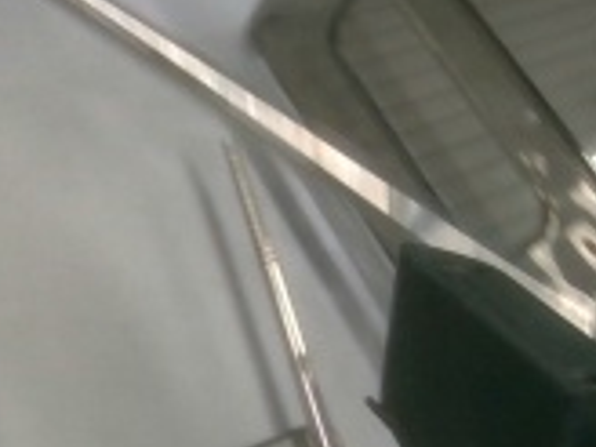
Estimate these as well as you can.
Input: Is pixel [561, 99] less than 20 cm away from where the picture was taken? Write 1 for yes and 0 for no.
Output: 0
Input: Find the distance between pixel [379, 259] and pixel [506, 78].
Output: 7.5 cm
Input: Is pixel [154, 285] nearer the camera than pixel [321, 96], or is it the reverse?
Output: pixel [154, 285]
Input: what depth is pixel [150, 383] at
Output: 20.6 cm
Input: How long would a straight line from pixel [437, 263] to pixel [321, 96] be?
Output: 16.5 cm
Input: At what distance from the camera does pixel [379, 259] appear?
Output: 25.7 cm
